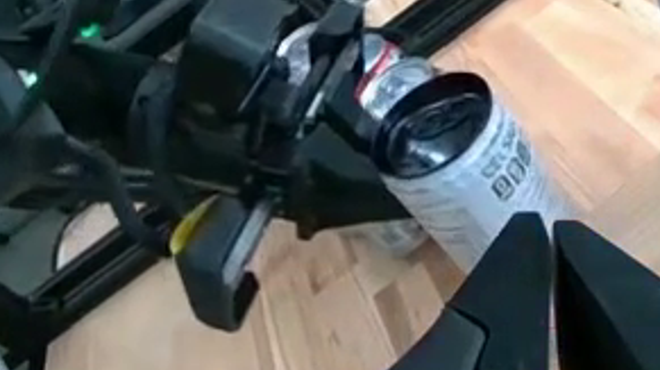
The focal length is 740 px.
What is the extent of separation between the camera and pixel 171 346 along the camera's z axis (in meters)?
0.667

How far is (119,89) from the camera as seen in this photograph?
1.225 feet

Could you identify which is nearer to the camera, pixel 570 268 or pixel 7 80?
pixel 570 268

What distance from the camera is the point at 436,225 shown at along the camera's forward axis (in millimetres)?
313

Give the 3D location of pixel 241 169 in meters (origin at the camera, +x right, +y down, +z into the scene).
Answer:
(-0.038, -0.008, 0.353)

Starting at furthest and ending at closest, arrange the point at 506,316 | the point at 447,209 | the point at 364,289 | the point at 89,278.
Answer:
the point at 89,278
the point at 364,289
the point at 447,209
the point at 506,316

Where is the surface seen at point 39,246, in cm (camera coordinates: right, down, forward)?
(-96.4, 19.9, 282.1)

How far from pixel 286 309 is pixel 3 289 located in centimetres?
31.0

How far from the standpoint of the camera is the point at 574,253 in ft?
0.282

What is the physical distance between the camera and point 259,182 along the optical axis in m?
0.351

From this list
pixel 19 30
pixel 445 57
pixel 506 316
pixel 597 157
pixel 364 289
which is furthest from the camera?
pixel 445 57

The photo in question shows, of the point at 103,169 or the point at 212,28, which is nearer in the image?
the point at 212,28

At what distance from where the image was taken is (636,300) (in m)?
0.073

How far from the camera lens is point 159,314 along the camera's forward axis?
70.7 centimetres

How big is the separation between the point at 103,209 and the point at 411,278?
0.466 meters

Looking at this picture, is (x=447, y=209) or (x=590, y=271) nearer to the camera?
(x=590, y=271)

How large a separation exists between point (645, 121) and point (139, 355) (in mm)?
463

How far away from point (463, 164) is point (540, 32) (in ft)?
1.250

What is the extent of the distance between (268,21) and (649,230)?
0.745 feet

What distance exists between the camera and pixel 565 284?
8.4cm

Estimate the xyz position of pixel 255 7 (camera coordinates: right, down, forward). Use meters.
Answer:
(-0.032, -0.078, 0.334)

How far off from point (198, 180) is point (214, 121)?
3.3 centimetres

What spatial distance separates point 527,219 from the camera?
100 millimetres
